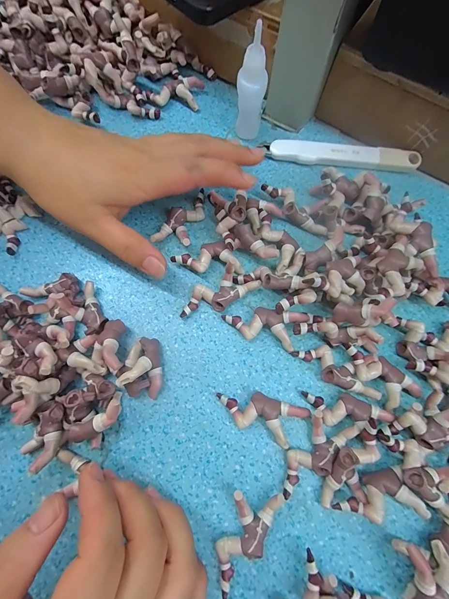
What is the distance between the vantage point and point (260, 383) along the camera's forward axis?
0.20 metres

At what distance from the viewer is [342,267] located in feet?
0.64

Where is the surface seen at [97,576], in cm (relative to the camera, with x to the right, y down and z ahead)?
(-5.0, 10.9, 11.5)

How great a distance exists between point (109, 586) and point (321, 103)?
349mm

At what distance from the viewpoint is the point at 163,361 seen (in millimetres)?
204

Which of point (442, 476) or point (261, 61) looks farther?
point (261, 61)

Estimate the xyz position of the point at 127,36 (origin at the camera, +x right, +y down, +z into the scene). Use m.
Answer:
(-0.079, -0.214, 0.238)

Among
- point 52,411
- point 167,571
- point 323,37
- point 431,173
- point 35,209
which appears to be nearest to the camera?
point 167,571

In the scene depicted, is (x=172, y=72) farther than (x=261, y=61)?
Yes

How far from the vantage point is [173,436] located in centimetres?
19.1

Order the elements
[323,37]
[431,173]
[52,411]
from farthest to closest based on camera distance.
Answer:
[431,173] → [323,37] → [52,411]

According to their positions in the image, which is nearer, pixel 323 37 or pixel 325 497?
pixel 325 497

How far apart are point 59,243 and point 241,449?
202 mm

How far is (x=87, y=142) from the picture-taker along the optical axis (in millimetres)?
181

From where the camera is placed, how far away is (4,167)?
171 millimetres

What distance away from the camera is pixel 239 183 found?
0.617 ft

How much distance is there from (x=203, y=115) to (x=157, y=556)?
1.043 ft

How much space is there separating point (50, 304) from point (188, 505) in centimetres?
15.9

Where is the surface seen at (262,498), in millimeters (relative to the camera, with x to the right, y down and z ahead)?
(23, 123, 181)

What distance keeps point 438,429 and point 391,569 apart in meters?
0.09

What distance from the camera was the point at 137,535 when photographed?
13.5cm

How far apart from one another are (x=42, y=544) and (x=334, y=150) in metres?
0.31

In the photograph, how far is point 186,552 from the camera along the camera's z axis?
145mm
